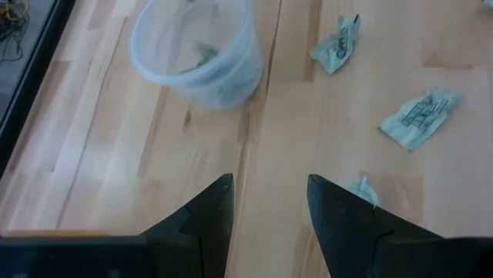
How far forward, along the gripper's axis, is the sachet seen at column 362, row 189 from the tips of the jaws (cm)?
Still 7.1 centimetres.

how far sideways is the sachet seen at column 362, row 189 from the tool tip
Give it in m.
That's 0.077 metres to the right.

